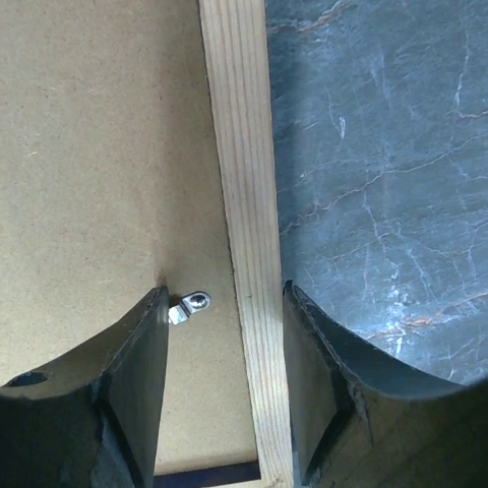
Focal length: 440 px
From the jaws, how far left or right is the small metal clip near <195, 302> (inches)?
Probably 0.4 in to the left.

